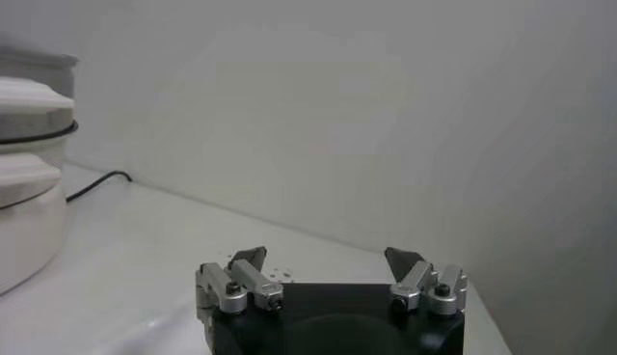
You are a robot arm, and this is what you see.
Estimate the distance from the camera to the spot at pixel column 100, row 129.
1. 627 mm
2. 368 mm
1
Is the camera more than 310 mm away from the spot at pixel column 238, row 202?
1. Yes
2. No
1
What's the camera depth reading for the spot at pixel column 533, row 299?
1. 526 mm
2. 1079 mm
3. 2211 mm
1
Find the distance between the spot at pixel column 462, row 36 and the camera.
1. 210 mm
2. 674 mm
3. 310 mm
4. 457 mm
4
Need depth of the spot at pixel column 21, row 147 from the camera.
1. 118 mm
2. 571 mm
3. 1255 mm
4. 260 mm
4
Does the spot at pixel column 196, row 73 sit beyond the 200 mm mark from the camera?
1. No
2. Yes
2
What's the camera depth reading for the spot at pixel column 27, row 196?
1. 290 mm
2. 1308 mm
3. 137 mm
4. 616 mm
1
